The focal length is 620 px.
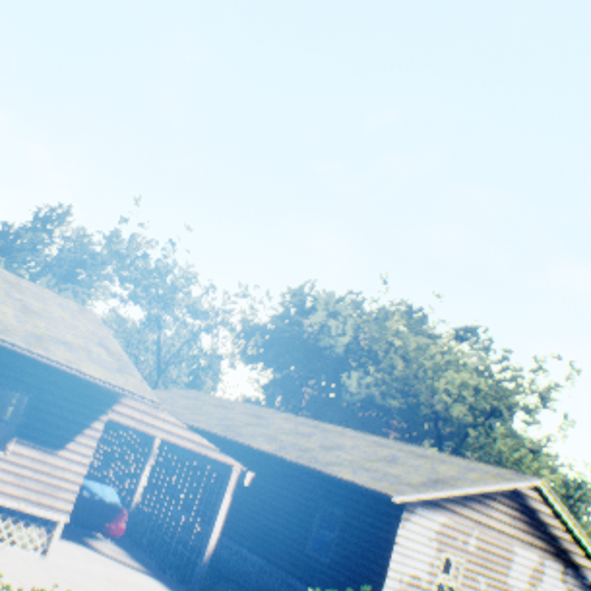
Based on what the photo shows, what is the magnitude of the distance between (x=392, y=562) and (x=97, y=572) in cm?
820

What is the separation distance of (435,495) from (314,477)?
4.23 meters

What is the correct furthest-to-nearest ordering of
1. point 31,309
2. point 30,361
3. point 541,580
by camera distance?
point 541,580 > point 31,309 > point 30,361

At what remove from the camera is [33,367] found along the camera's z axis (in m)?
14.4

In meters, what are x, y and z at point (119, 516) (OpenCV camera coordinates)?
(-5.71, 7.04, 19.35)

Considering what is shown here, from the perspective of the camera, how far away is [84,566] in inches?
613

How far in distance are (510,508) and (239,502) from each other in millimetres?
9038

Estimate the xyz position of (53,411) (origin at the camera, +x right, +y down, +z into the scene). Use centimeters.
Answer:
(-609, 294, 1474)

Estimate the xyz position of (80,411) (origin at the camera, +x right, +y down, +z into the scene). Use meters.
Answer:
(-5.55, 3.00, 15.21)

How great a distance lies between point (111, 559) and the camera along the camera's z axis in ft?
57.7

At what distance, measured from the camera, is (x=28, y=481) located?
14327 mm

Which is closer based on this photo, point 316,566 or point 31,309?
point 31,309

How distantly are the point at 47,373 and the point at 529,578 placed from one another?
17.3 metres

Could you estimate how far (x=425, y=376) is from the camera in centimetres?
6882

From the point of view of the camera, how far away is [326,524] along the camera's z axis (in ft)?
101

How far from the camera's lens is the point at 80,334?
55.2 feet

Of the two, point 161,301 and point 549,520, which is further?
point 161,301

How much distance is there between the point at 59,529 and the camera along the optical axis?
1486 cm

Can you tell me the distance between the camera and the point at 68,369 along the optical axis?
45.2ft

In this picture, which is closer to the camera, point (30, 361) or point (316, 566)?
point (30, 361)

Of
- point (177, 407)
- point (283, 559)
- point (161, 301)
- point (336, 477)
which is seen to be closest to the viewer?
point (336, 477)

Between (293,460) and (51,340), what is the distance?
944cm

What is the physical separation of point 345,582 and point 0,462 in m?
10.8
